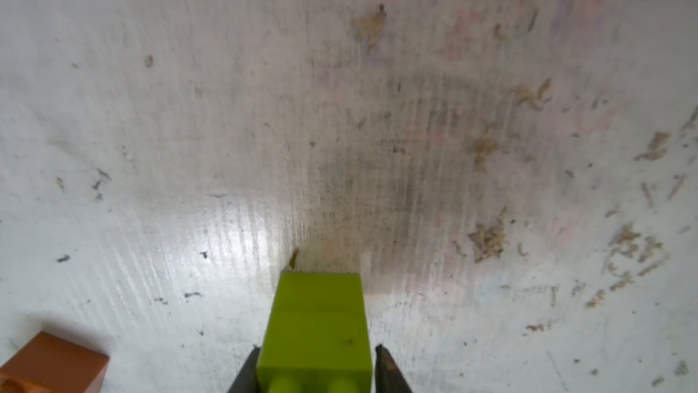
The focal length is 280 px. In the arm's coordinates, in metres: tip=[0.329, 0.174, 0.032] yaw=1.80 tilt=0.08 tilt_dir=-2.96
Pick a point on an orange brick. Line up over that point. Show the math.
Orange brick: at (51, 379)
Spot straight below the gripper: (323, 366)
Offset right in the image ≈ -0.113 m
Offset up in the image ≈ -0.023 m
Image right, in the arm's axes = (cos(yaw), sin(yaw)) = (cos(1.80), sin(1.80)) = (-0.227, 0.974)
Image up, in the arm's axes = (-sin(yaw), cos(yaw)) = (-0.974, -0.227)
Move = offset right × image right + offset up × image up = -0.113 × (-0.227, 0.974) + (-0.023) × (-0.974, -0.227) = (0.048, -0.105) m
Goal = tip + move = (0.329, 0.174) + (0.048, -0.105) = (0.377, 0.069) m
Length of the move = √(0.048² + (-0.105)²) = 0.115 m
Lined up before moving (within 0.02 m)? 0.115 ≥ 0.02, so no
